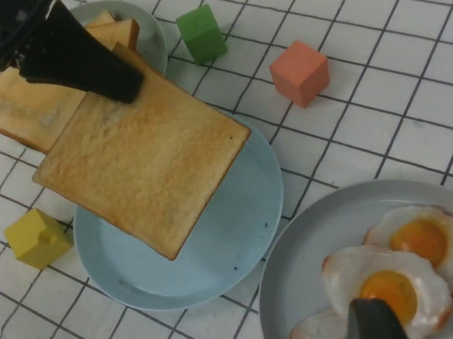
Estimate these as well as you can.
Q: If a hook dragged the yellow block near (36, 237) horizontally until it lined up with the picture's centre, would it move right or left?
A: right
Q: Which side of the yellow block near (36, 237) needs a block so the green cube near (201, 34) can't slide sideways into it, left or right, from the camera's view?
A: right
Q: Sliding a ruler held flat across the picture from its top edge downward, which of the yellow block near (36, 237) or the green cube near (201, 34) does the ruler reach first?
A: the green cube
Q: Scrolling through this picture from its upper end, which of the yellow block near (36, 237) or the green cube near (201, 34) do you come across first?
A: the green cube
